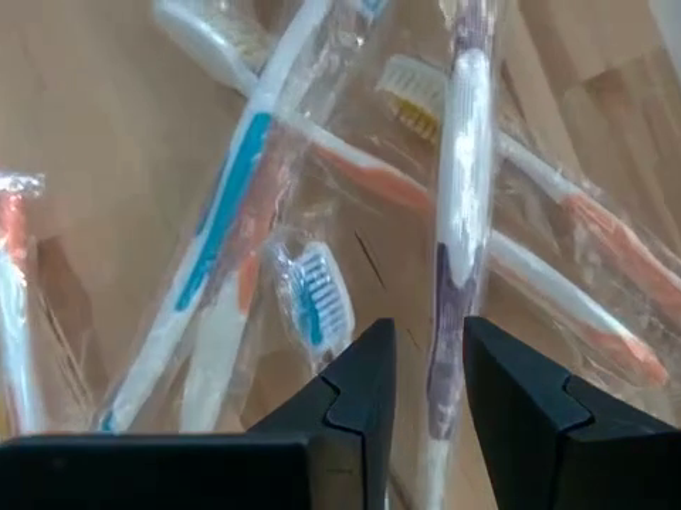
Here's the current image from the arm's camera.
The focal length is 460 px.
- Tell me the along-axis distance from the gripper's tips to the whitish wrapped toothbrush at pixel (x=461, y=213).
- 0.022 metres.
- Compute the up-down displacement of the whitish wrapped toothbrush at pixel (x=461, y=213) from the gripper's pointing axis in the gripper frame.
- Up 0.023 metres.
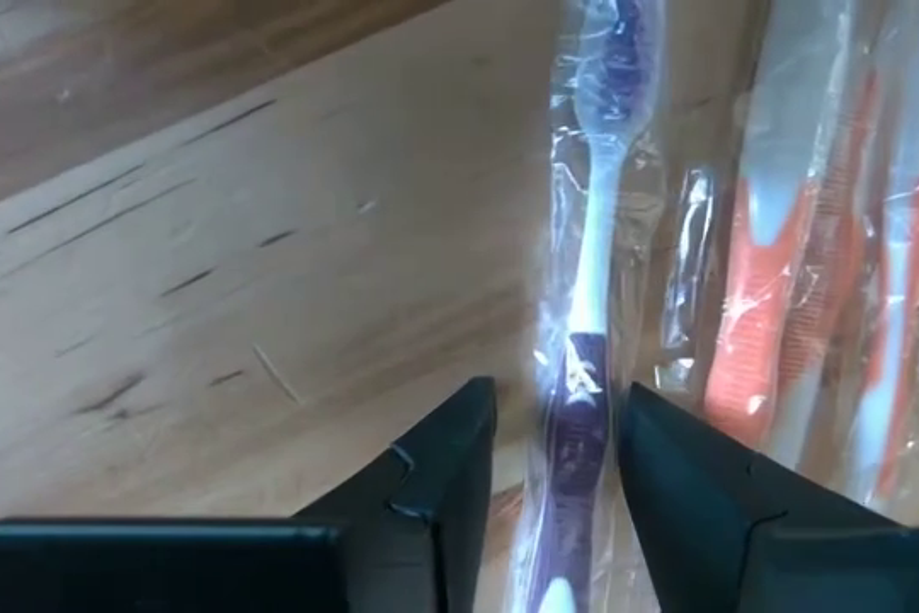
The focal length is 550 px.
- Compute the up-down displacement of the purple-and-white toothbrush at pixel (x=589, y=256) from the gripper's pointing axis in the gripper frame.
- Up 0.031 metres.
